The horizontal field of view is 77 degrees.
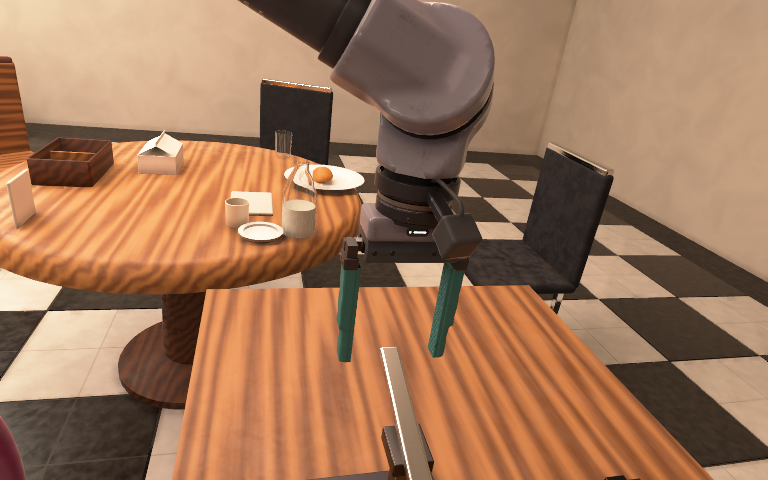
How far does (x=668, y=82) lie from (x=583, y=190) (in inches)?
130.32

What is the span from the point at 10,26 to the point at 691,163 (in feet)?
21.14

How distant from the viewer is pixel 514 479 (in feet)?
2.49

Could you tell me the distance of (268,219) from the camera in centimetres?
155.7

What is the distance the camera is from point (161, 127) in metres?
5.38

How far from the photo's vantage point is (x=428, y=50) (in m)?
0.33

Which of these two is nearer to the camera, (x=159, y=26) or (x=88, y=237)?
(x=88, y=237)

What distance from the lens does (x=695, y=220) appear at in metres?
4.21

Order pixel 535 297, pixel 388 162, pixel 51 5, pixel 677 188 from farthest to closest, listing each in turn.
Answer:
pixel 51 5, pixel 677 188, pixel 535 297, pixel 388 162

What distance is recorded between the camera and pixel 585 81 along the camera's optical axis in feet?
18.51

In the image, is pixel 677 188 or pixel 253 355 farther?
pixel 677 188

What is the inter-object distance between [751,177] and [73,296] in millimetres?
4604

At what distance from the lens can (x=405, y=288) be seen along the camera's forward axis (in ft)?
4.14

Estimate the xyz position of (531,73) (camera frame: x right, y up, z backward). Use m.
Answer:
(1.839, 2.075, -6.078)

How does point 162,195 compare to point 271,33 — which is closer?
point 162,195

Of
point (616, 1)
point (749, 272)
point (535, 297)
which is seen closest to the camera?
point (535, 297)

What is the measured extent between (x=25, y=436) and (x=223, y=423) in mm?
1324

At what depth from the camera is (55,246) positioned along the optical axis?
124.1 cm

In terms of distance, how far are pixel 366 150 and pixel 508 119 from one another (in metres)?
1.96

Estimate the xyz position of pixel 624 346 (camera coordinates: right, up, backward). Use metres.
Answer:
(1.272, -0.563, -2.579)

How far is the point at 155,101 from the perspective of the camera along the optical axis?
5.26 metres

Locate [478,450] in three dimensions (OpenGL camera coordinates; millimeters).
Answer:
(156, -347, -803)

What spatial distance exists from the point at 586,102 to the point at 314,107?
385.2 centimetres
